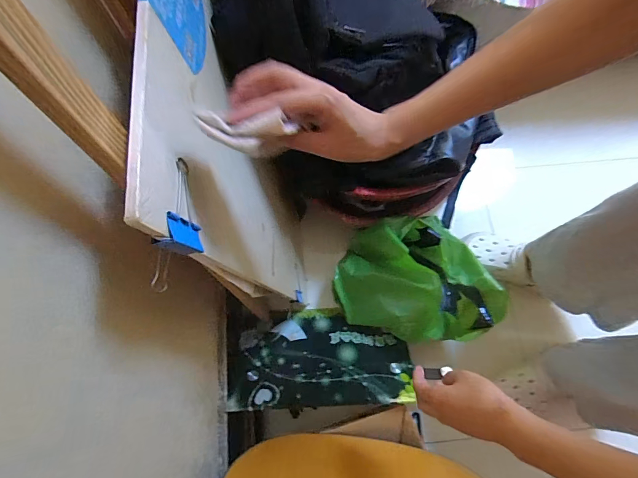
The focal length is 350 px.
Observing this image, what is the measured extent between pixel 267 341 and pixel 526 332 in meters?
0.66

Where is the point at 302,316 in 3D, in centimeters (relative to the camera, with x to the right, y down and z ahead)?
(-3.8, 17.2, 77.9)

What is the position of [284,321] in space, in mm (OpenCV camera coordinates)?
(-75, 182, 773)

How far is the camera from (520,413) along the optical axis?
312mm

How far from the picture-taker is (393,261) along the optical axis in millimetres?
667

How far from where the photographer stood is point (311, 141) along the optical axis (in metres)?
0.31

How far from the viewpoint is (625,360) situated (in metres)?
0.51

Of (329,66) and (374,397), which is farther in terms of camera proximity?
(374,397)

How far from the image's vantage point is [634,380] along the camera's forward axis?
1.570ft

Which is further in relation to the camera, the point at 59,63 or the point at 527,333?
the point at 527,333

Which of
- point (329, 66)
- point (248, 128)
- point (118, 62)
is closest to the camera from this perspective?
point (248, 128)

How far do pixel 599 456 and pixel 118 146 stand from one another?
1.394 feet

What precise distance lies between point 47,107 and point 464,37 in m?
0.76

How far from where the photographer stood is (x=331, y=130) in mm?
305

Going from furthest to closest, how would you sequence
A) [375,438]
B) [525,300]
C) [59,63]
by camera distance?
[525,300] > [375,438] > [59,63]

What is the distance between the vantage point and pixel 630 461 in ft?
0.81

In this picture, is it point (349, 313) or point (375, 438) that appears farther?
point (349, 313)

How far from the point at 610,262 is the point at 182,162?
0.64 m

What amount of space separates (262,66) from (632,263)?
587 mm

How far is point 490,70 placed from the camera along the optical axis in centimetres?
28.5

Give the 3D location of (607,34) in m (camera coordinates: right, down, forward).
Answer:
(0.206, -0.146, 0.249)

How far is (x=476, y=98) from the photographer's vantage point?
299 mm

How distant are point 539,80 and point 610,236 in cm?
34.8
